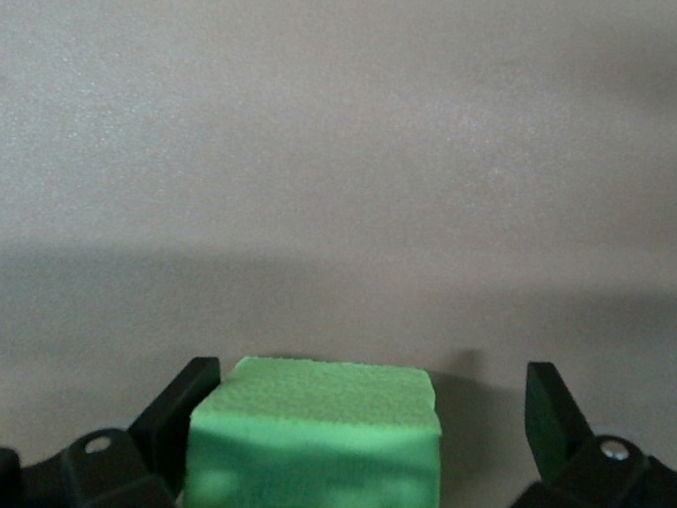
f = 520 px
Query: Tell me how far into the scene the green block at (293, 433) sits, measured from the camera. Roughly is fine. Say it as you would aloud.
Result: Five inches.
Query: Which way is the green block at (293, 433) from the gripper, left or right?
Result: Left.
